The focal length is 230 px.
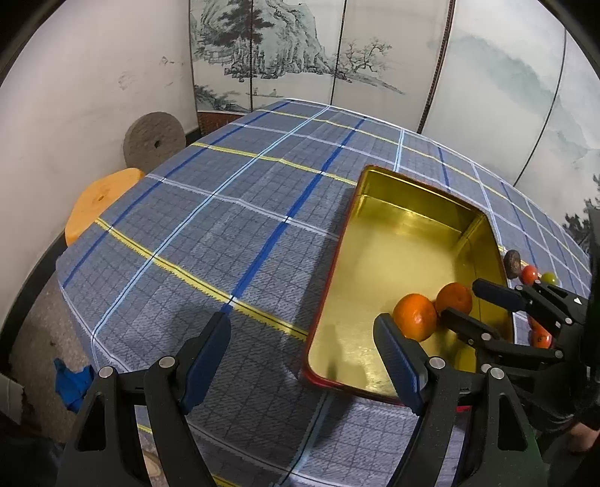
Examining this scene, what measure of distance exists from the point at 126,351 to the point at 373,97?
111.8cm

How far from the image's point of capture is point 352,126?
0.45m

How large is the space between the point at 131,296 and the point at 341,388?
0.653ft

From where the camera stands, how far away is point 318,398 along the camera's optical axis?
144 mm

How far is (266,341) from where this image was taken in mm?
168

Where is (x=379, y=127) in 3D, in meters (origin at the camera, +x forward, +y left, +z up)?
(0.476, -0.192, 0.306)

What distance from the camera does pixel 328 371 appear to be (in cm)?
15.6

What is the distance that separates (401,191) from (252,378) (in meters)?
0.26

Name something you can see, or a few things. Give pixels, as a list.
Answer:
- scuffed wall [93,93]

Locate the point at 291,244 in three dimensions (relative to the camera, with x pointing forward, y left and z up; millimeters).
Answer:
(230, 8, 9)

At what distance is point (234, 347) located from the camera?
16.3 centimetres

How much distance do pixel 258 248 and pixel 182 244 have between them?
0.08 metres

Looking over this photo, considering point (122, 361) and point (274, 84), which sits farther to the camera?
point (274, 84)

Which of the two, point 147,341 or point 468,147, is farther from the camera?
point 468,147

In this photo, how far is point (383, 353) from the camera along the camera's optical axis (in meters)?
0.10

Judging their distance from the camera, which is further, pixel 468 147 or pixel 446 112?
pixel 468 147

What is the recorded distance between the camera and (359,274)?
21.3cm

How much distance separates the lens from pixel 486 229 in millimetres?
214
